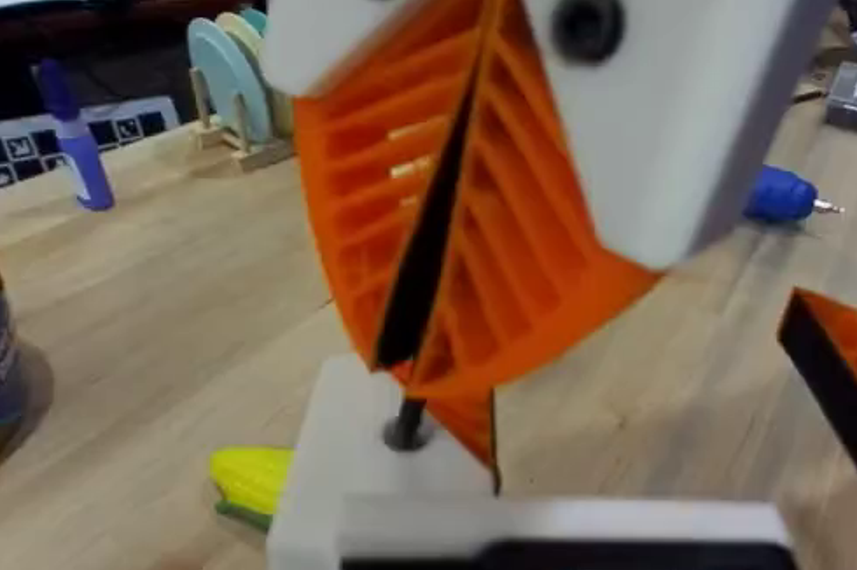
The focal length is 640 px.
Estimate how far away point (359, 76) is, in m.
0.133
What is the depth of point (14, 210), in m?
0.511
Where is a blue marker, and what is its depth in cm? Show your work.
Pixel: (74, 139)
Edge pixels: (48, 60), (100, 211)
Apparent span = √((100 − 48)² + (211 − 60)²) = 160 px
Actual span ≈ 11.8 cm
Distance from the camera = focal length × actual span / apparent span = 640 × 11.8 / 160 = 47.2 cm
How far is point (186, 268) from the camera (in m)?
0.465
